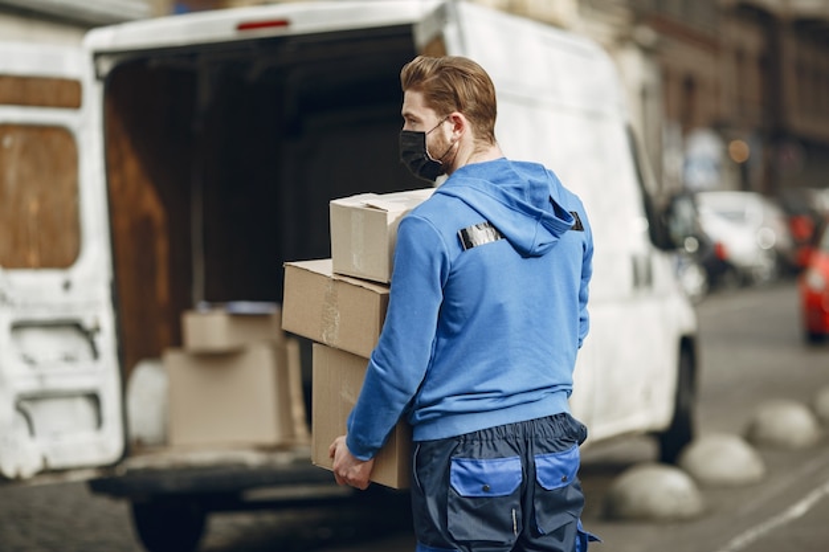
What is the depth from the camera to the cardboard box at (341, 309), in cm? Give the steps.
Opposite edges: (283, 286), (384, 320)
Physical span across the view ≈ 25.0 cm
Span in pixels = √((384 − 283)² + (320 − 286)²) = 107 px
Focal length ≈ 2240 px
Distance from the camera = focal length × physical span ÷ span in pixels = 2240 × 25.0 ÷ 107 = 523.4 cm
